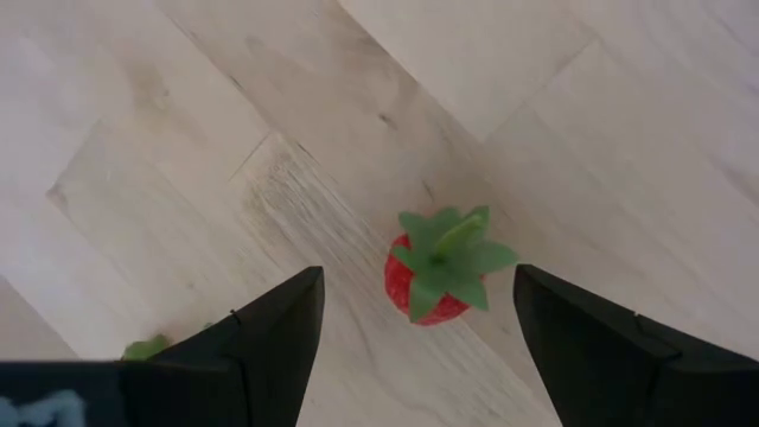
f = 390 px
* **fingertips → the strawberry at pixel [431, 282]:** 0.7 centimeters
